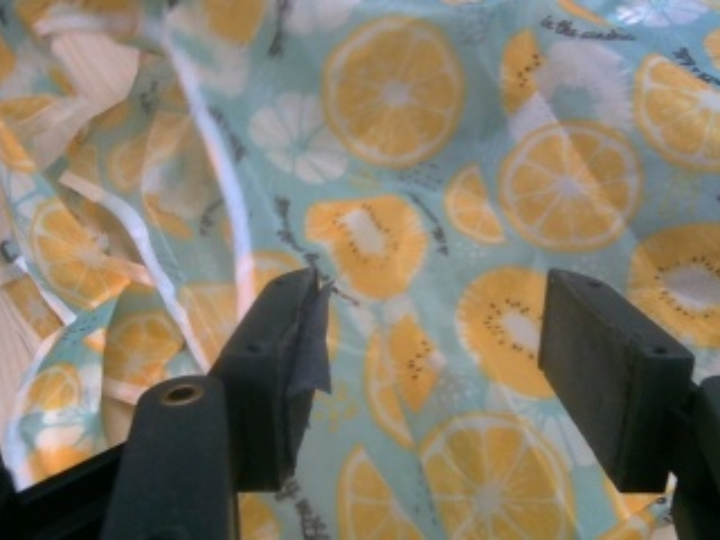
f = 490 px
Point <694, 129> lies at roughly 17.7 centimetres from the camera.
The range from the camera to point <75, 293> is 19.7 centimetres.
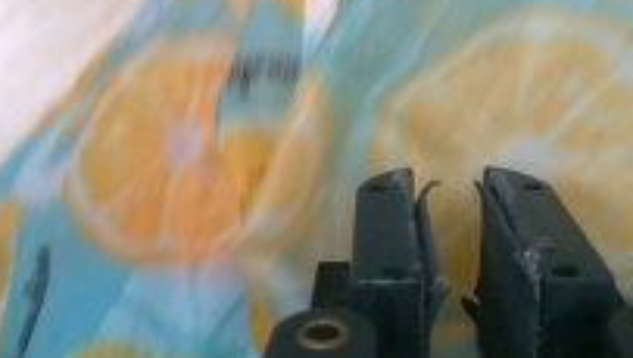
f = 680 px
Point <304, 179> lies at roughly 12.9 centimetres from the camera.
The range from the camera to point <23, 207> is 16.2 centimetres.
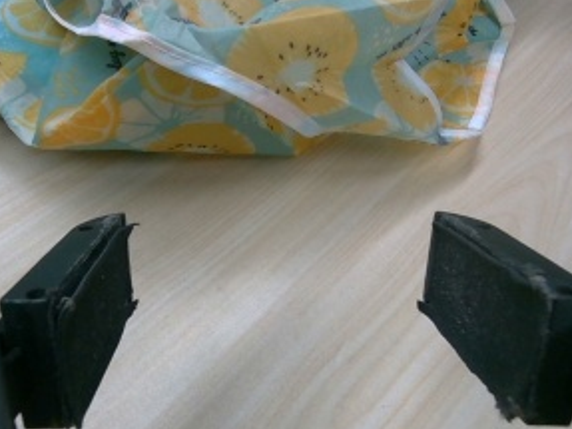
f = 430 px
Point <545, 270> lies at roughly 7.5 centimetres from the camera.
The range from the camera to point <234, 258> is 17.8 centimetres.
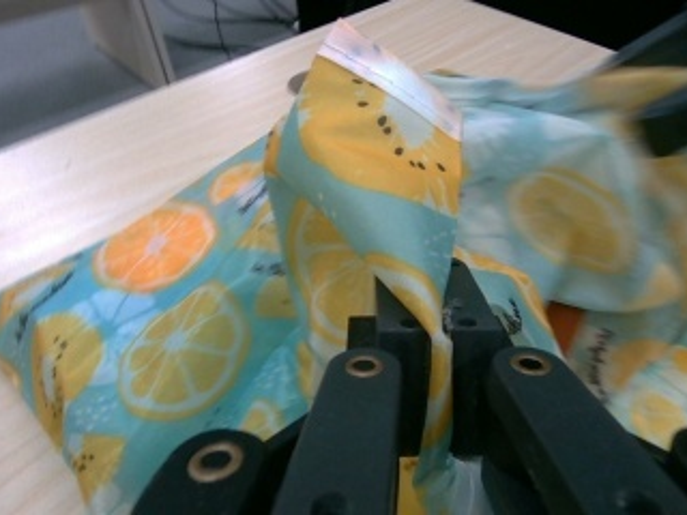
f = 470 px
Point <460, 275> lies at roughly 9.9 centimetres from the camera.
The range from the camera to point <33, 368> is 19.2 centimetres.
